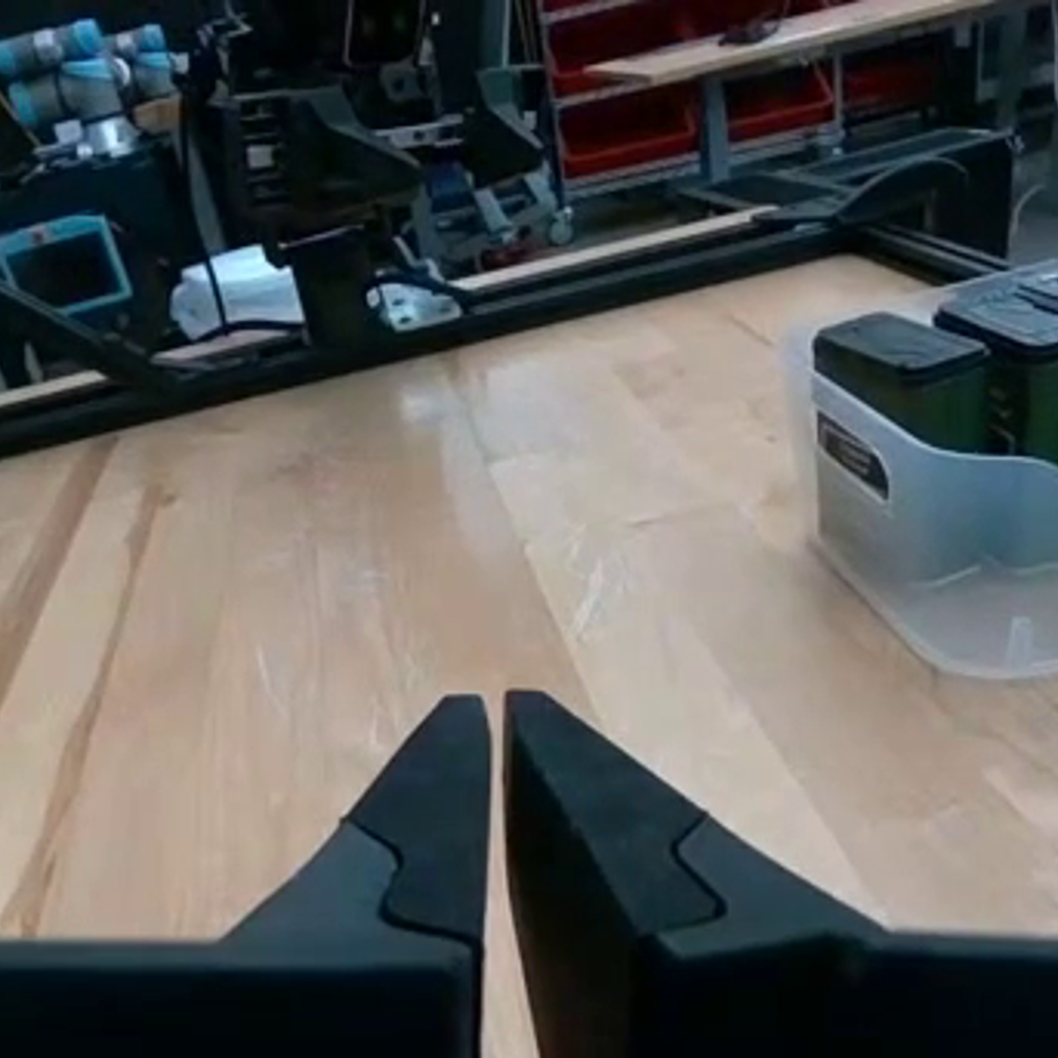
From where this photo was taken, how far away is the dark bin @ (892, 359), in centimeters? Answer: 32.6 centimeters
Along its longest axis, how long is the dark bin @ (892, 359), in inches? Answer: 2.3 inches
